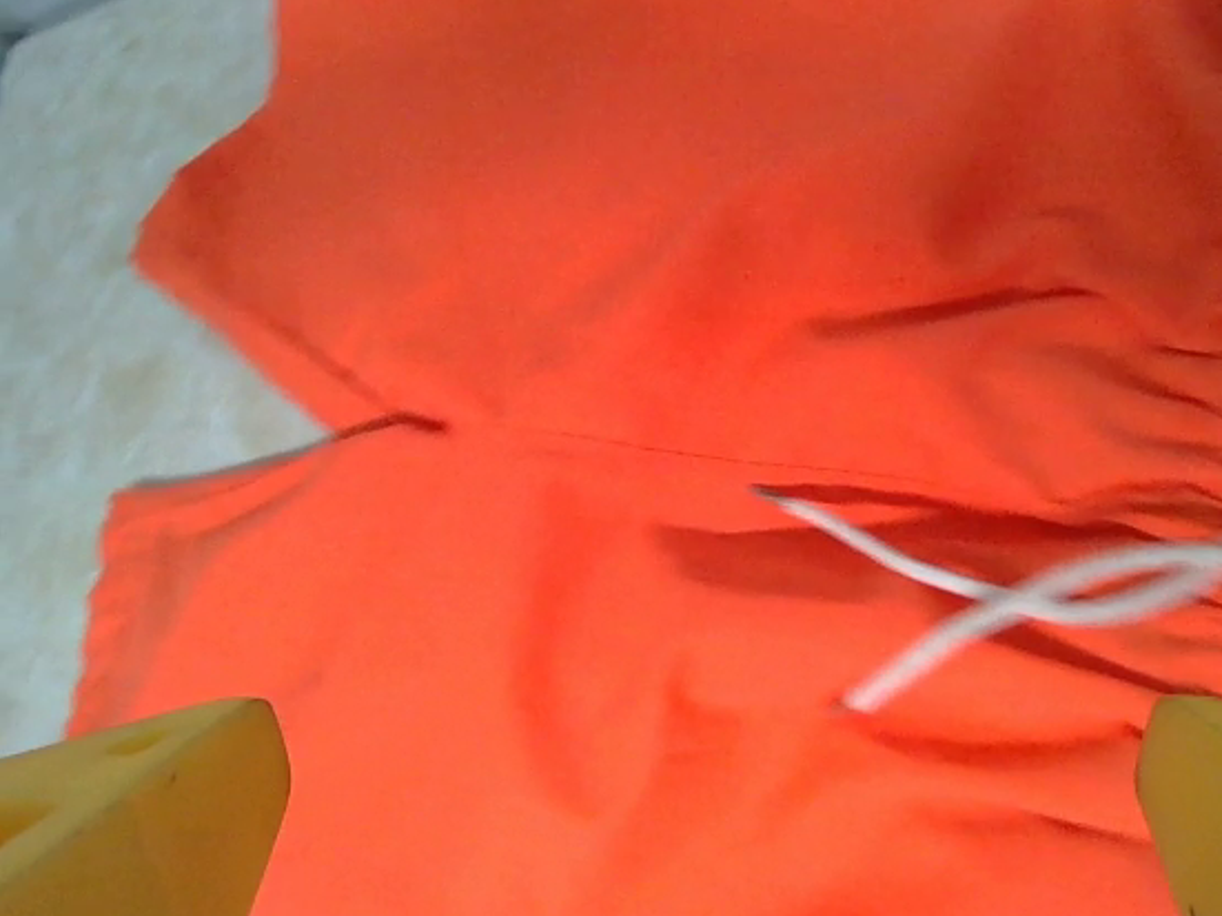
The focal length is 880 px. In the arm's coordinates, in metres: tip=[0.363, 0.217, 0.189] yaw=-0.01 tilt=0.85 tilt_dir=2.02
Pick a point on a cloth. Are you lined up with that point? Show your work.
Cloth: at (730, 271)
Where the gripper would land if lowered vertically: (976, 696)
Gap right in the image ≈ -0.070 m
Gap up in the image ≈ 0.136 m
Image right, in the arm's axes = (cos(yaw), sin(yaw)) = (cos(-0.01), sin(-0.01)) = (1.000, -0.010)
Image up, in the arm's axes = (-sin(yaw), cos(yaw)) = (0.010, 1.000)
Move = gap right · image right + gap up · image up = -0.070 · (1.000, -0.010) + 0.136 · (0.010, 1.000) = (-0.069, 0.137) m
Goal = tip + move = (0.363, 0.217) + (-0.069, 0.137) = (0.294, 0.354) m
Length of the move = √((-0.069)² + 0.137²) = 0.153 m
Lined up (within 0.02 m)? 0.153 ≥ 0.02, so no
